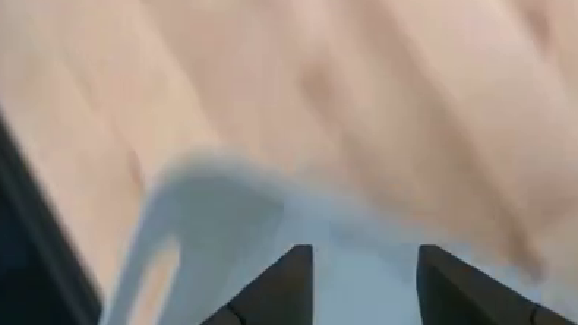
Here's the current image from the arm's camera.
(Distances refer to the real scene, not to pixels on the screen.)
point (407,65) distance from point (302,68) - 0.05 m
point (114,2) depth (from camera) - 0.25 m
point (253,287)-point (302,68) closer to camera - point (253,287)
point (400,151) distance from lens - 0.20 m
